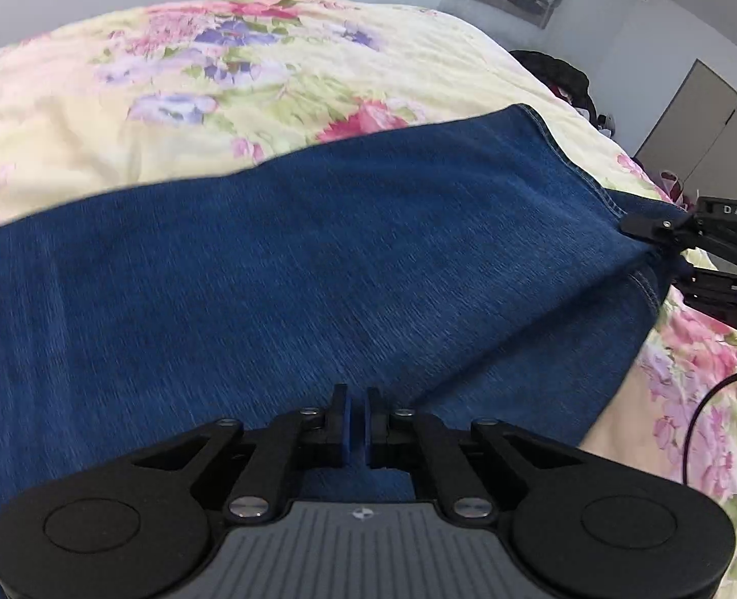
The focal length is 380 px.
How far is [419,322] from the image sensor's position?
0.18 meters

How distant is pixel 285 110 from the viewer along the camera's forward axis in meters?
0.29

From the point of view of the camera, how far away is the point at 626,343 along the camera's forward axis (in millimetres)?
206

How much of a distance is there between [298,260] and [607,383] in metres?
0.19

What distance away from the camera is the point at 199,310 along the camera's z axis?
0.552 feet

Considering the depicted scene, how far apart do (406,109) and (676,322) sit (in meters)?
0.33

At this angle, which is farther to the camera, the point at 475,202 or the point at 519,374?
the point at 475,202

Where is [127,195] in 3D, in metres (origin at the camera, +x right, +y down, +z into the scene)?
(-0.146, -0.064, 0.192)

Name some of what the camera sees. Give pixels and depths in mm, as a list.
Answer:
- jeans (309, 281): 189 mm

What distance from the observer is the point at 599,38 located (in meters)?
1.91

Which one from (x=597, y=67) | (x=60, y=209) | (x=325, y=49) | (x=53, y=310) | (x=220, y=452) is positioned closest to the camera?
(x=220, y=452)

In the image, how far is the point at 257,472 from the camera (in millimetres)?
70

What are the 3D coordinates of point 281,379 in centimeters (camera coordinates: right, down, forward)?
(-3.7, 3.4, 15.7)

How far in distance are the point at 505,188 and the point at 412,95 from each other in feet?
0.58

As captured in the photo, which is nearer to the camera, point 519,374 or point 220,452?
point 220,452

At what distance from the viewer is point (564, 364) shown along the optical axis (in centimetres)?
19.2

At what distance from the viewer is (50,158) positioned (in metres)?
0.20

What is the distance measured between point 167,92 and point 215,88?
0.04 metres
